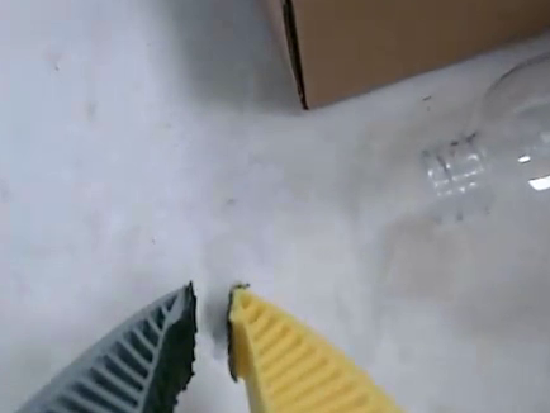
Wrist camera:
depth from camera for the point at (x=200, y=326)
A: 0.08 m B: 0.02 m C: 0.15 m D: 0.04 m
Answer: C
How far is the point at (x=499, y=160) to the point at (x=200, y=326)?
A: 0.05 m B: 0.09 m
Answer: B
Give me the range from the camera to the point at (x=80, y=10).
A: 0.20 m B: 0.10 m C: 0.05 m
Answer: A
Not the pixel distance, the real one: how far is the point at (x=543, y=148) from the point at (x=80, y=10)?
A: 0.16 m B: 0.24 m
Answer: A
